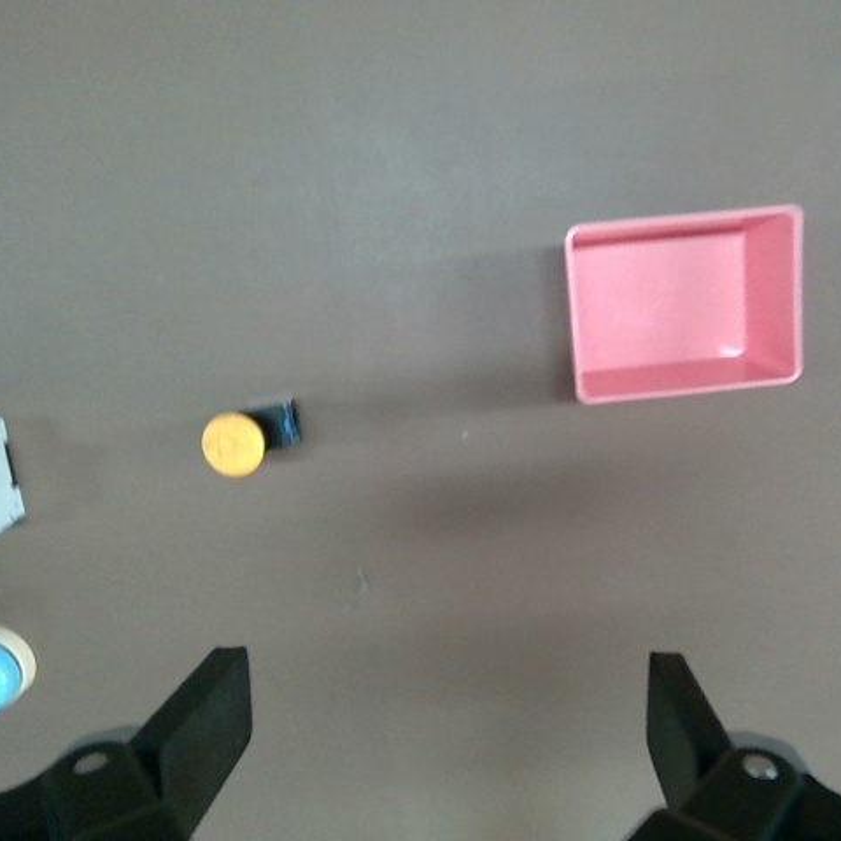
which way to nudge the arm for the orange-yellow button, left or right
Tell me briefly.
My answer: left.

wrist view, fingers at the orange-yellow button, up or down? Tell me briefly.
Up from the camera's view.

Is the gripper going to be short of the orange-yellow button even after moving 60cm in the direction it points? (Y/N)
N

